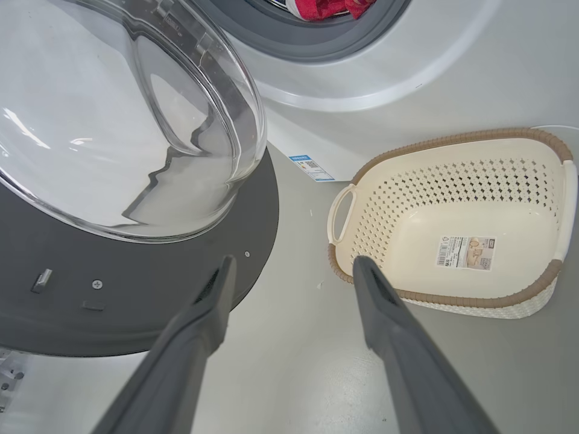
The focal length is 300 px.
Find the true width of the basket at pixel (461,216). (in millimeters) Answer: Roughly 297 millimeters.
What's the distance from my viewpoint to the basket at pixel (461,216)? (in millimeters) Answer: Roughly 499 millimeters.
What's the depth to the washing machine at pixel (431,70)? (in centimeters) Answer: Roughly 34.3 centimeters.
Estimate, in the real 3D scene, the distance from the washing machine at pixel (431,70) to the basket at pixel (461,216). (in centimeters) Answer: Roughly 25.7 centimeters.
